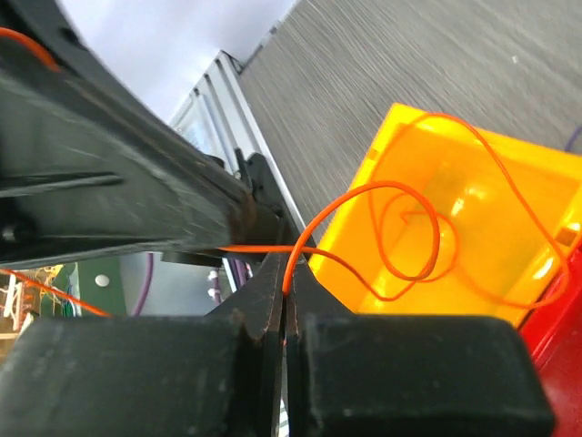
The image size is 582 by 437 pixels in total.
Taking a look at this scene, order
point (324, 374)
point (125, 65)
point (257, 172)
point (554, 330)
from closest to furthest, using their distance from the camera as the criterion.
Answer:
point (324, 374)
point (554, 330)
point (257, 172)
point (125, 65)

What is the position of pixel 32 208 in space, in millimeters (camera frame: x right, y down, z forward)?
(-83, -3, 112)

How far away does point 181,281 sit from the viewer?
48.8 cm

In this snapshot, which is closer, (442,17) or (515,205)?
(515,205)

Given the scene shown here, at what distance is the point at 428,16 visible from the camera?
12.12 inches

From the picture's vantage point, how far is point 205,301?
44.4 cm

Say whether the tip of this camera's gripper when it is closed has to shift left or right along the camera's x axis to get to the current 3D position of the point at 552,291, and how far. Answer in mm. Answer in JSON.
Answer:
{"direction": "right", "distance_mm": 115}

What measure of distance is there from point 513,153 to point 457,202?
0.287ft

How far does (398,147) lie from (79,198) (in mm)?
185

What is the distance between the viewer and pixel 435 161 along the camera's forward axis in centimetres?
25.1

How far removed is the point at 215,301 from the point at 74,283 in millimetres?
353

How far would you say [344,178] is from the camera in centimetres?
33.8

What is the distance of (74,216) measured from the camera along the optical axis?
0.110 metres

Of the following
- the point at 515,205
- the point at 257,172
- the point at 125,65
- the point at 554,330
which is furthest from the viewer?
the point at 125,65

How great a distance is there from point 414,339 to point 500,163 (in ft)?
0.600

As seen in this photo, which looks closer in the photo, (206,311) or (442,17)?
(442,17)

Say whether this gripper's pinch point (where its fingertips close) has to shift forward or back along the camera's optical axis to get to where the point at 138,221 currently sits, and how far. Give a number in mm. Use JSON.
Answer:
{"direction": "back", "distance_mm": 43}

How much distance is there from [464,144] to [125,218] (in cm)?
17.1

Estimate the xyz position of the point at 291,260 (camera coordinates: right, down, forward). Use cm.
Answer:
(0.0, 1.5, 12.4)

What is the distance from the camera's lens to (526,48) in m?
0.250

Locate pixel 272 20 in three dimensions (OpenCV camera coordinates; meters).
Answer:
(-0.030, -0.290, 0.519)

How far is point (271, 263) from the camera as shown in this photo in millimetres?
123

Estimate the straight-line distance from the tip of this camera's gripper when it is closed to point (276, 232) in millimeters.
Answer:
205

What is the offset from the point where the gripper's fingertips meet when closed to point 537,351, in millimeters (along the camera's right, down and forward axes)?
(110, 40, 4)

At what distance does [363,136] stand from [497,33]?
12.7 cm

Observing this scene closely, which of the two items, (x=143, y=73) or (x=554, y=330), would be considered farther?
(x=143, y=73)

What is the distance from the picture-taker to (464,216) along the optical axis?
0.829 feet
